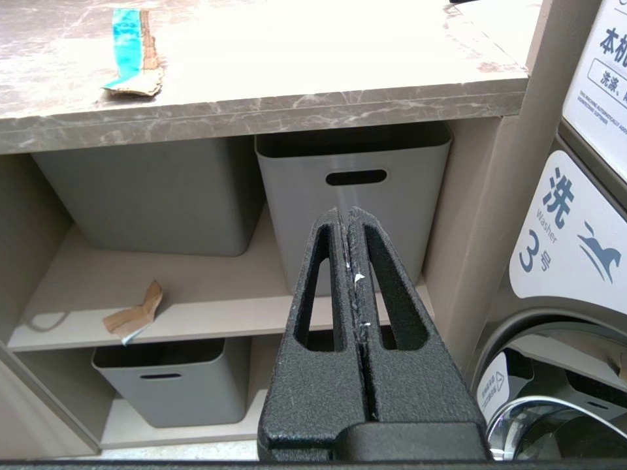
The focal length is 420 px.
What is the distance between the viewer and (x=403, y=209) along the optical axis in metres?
0.60

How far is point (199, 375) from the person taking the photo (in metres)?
0.81

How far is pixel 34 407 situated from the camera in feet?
2.62

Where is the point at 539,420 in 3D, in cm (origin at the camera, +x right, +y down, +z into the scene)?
(21.5, 17.7, 39.9)

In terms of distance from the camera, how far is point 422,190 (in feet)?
1.88

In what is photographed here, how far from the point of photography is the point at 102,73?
436 mm

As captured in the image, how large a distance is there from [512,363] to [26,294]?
31.16 inches

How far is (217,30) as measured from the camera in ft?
1.72

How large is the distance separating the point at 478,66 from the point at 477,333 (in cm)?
39.6

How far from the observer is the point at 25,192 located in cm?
76.7

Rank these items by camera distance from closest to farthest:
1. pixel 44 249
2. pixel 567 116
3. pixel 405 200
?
pixel 567 116 < pixel 405 200 < pixel 44 249

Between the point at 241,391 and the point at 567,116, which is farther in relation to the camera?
the point at 241,391

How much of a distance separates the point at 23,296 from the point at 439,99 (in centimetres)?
76.4

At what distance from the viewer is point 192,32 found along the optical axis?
1.707ft

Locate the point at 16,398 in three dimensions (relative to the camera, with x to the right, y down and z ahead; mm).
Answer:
(-556, 306, 772)

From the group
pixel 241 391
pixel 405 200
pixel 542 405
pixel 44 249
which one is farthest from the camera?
pixel 241 391

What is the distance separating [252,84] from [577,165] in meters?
0.28

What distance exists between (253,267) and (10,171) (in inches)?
18.13

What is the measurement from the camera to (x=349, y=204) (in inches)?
22.80

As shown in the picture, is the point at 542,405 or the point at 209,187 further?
the point at 209,187

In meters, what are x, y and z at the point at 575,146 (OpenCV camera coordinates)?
(0.191, -0.065, 0.306)

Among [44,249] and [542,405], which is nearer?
[542,405]

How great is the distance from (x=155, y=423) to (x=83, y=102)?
81.8 centimetres
